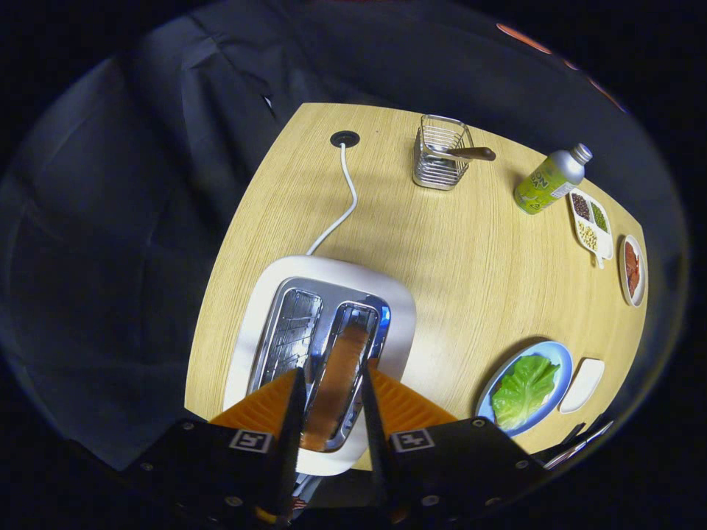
I'm trying to tell which is farther from the camera, the point at <462, 224> or the point at <420, 418>.
point at <462, 224>
If I'm looking through this camera, how far away is the point at <339, 187> (centimeters)? Leave out the unit.
38.6
What's the distance to the point at <310, 164> from the camera position (centimeters)? Leave out the unit.
40.7
